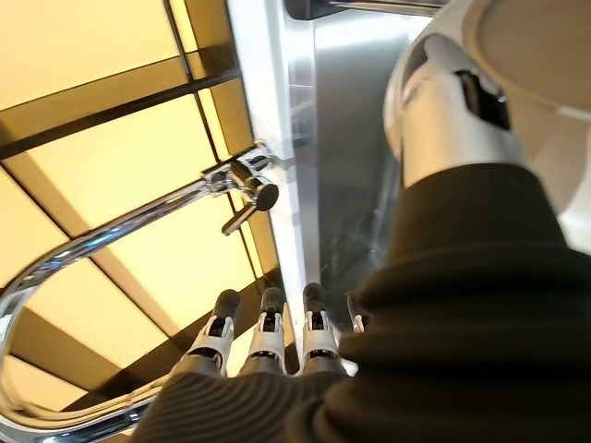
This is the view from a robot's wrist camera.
Estimate how far from the lens the chrome faucet located at 267,197 is. I need it in centimeters. Number only. 38
Guess how far point 270,196 is from the lens. I need it in centimeters. Number only. 38
